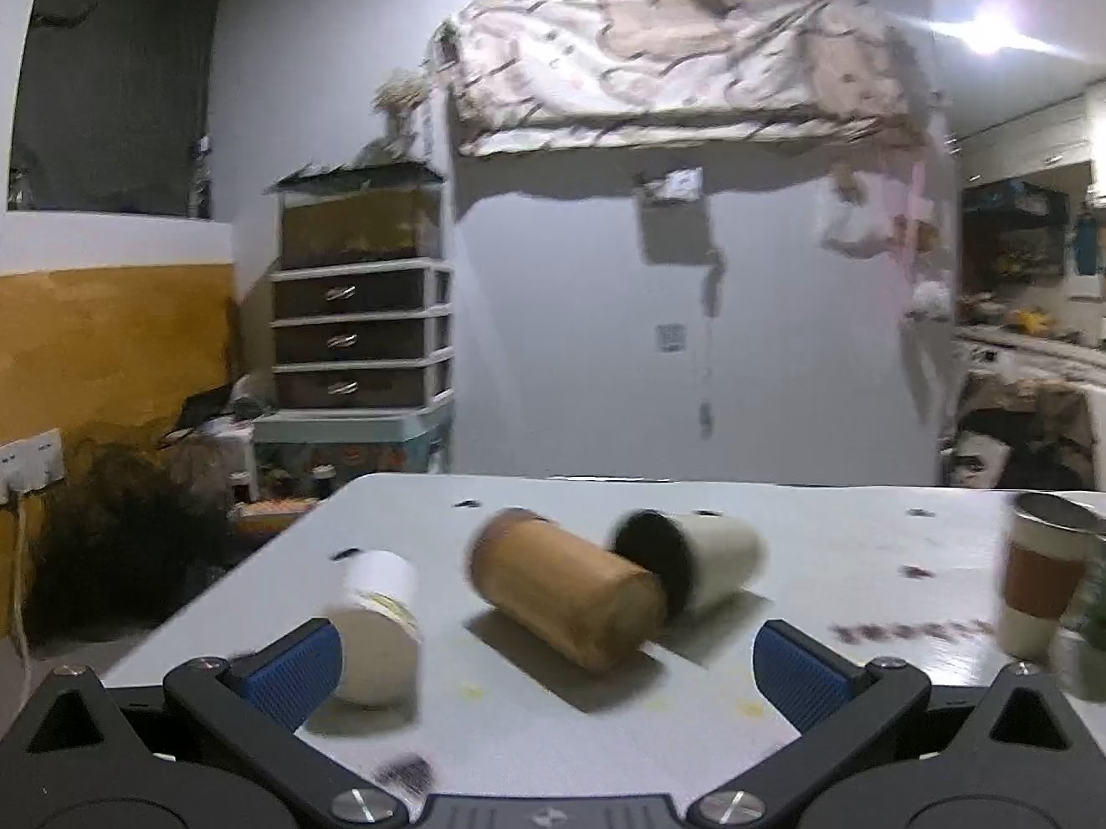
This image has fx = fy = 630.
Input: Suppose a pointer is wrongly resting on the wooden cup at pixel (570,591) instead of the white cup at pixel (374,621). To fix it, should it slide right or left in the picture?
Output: Left
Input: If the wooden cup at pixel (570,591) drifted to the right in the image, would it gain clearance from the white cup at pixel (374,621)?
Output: Yes
